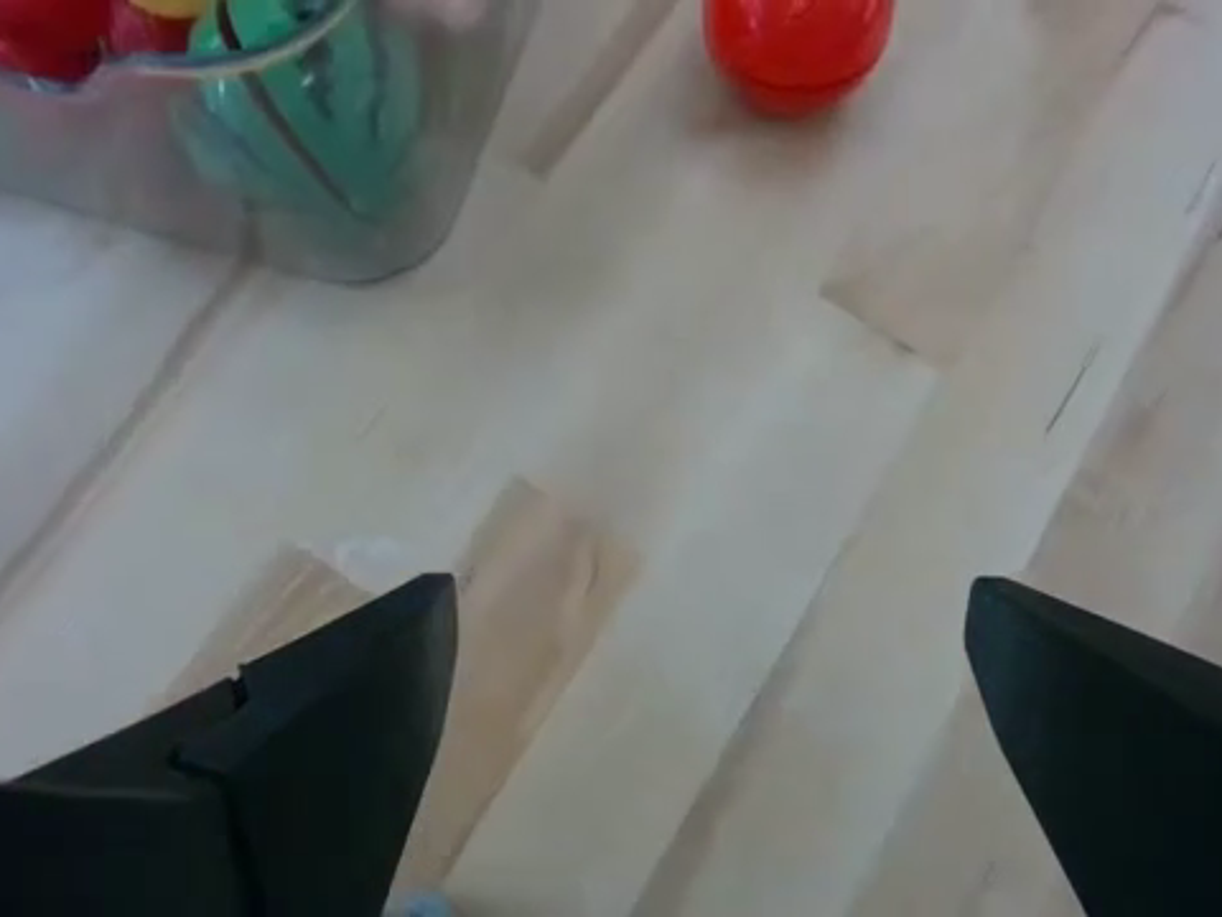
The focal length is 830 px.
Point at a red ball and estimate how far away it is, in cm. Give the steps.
Position in the image: (795, 49)
Opposite edges: (714, 58), (879, 58)
Size in pixels = 879 - 714 = 165 px
Actual size: about 4.7 cm
Depth = focal length * actual size / size in pixels = 830 * 4.7 / 165 = 23.6 cm
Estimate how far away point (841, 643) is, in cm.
22.2
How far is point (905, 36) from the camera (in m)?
0.265
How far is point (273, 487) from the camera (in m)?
0.227
